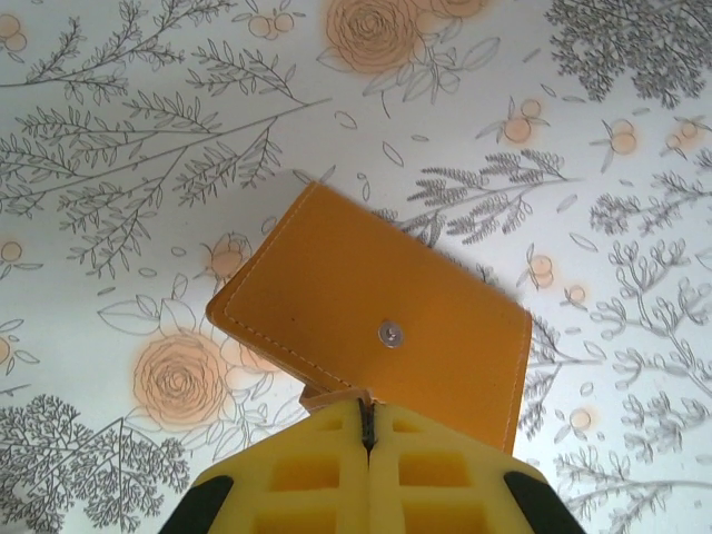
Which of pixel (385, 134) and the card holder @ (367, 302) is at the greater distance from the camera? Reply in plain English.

Pixel (385, 134), by depth.

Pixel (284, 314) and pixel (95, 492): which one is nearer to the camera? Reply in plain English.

Pixel (284, 314) is the nearer one.

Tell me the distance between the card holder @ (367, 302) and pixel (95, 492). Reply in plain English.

It comes to 145 mm.

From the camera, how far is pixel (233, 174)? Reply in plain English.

Somewhere near 183 mm.

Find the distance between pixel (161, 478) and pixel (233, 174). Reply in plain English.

About 133 mm, straight-line.

